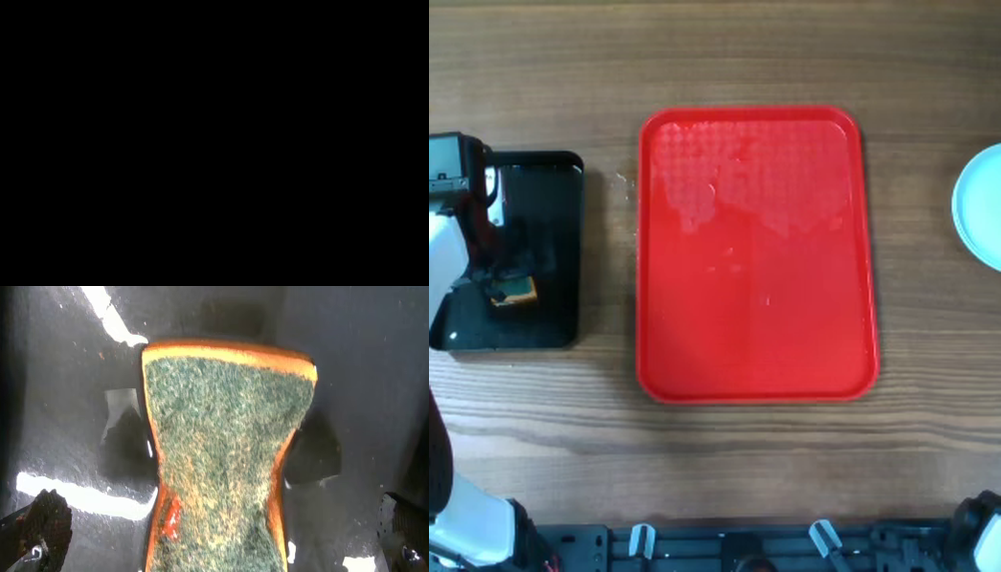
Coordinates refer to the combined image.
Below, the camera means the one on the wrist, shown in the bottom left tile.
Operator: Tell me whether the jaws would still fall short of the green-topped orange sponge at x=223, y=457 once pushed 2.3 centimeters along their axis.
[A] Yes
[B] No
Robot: B
